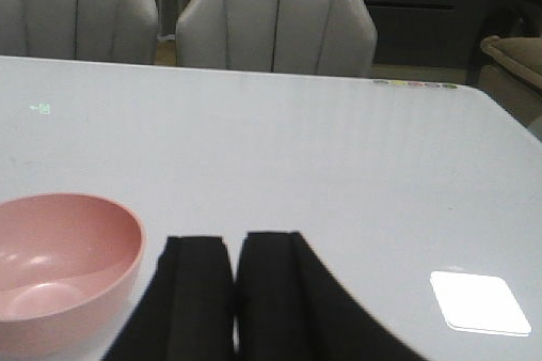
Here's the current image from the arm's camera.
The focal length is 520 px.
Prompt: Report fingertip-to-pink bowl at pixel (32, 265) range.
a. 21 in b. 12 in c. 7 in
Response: b

